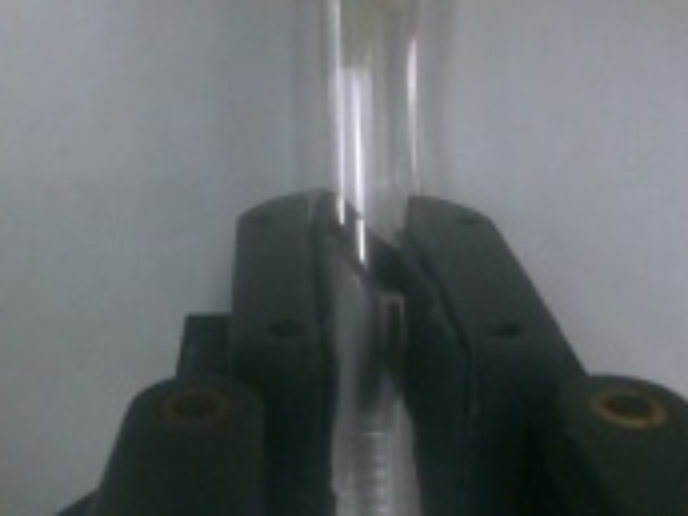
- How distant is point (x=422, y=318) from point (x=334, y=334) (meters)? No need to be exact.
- It's about 0.01 m.
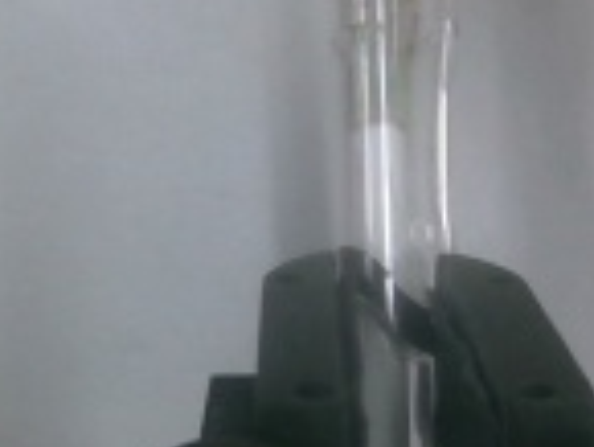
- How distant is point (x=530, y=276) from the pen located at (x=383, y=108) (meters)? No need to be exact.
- It's about 0.07 m.
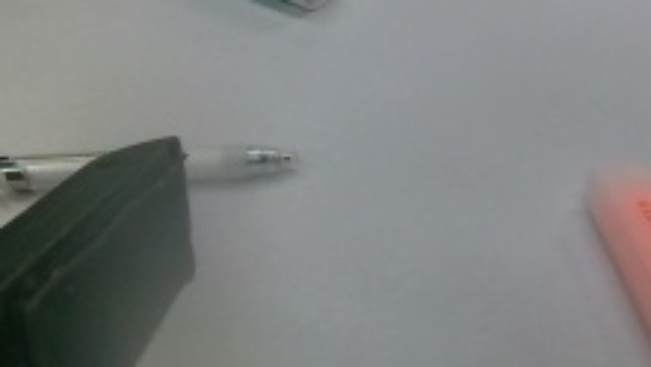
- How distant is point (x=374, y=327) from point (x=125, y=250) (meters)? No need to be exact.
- It's about 0.10 m.
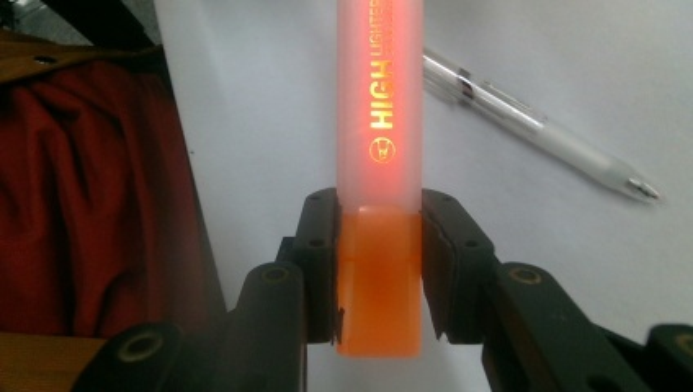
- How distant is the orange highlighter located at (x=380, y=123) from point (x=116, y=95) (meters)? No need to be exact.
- It's about 0.29 m.
